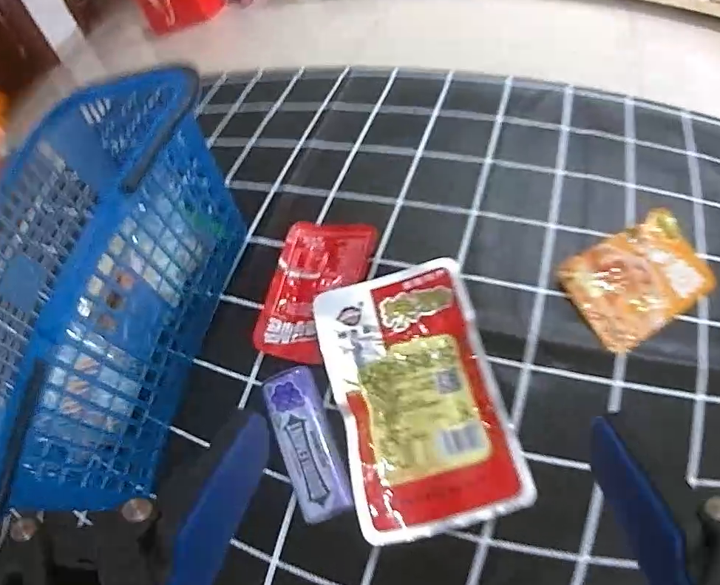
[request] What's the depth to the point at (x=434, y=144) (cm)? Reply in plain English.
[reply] 32.0 cm.
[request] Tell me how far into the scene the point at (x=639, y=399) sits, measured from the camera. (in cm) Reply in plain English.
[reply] 20.0 cm or so.
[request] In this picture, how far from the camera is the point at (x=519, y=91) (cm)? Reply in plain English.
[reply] Estimated at 32.8 cm.
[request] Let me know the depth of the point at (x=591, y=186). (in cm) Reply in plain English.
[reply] Somewhere near 26.9 cm.
